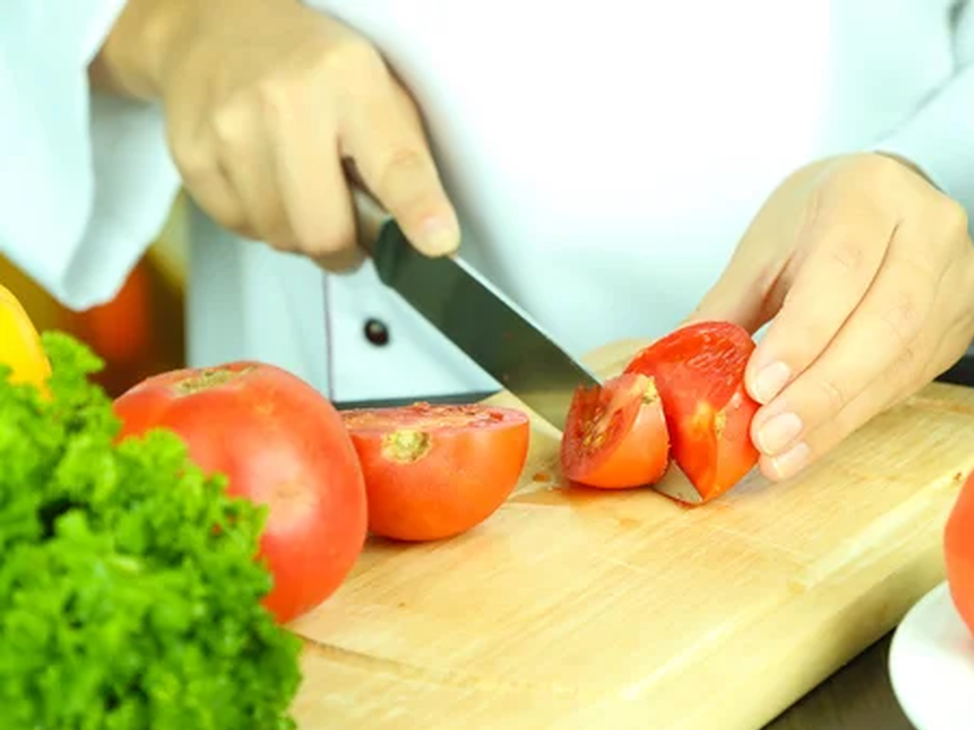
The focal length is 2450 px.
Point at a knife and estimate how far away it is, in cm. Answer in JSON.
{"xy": [474, 316], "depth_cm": 90.9}
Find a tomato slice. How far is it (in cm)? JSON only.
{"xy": [437, 465], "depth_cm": 81.4}
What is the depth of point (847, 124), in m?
1.104
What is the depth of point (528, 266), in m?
1.096
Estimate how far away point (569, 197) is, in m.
1.068
